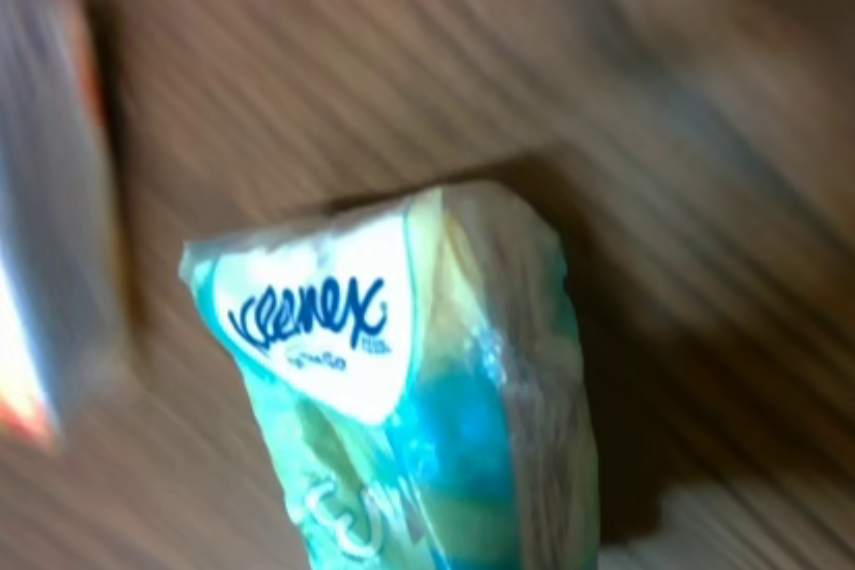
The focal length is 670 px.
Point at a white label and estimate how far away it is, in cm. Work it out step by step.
Location: (311, 297)
Edges: (307, 240), (324, 402)
Span in pixels = sqrt((324 - 307)^2 + (402 - 240)^2) = 163 px
Physical span ≈ 1.9 cm
Depth = focal length * physical span / span in pixels = 670 * 1.9 / 163 = 7.8 cm
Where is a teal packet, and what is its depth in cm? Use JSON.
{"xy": [390, 316], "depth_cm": 6.9}
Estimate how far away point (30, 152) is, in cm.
10.0
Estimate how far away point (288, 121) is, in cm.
10.6
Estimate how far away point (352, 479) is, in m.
0.089
